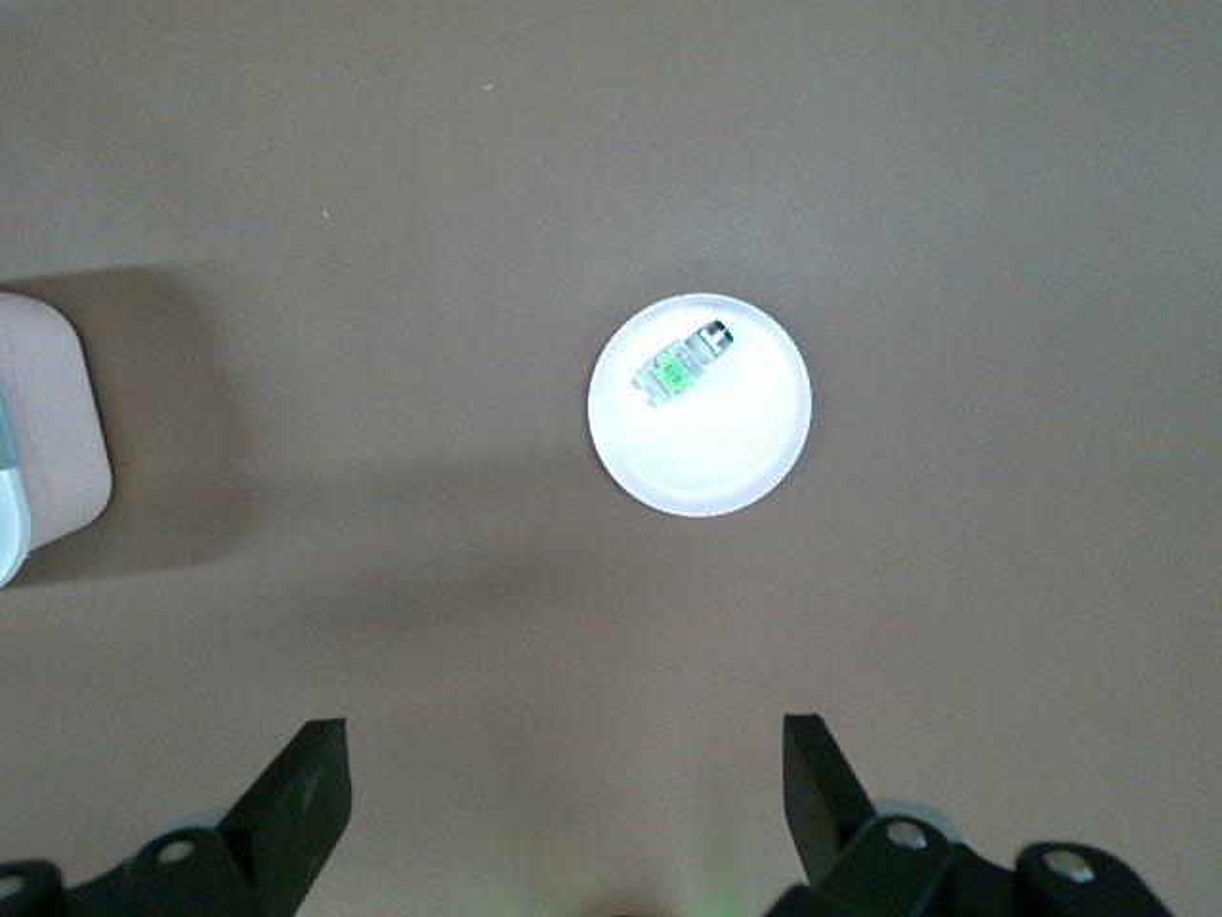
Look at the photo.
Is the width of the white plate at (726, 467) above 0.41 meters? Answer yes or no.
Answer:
No.
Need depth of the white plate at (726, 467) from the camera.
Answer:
The depth is 63.1 centimeters.
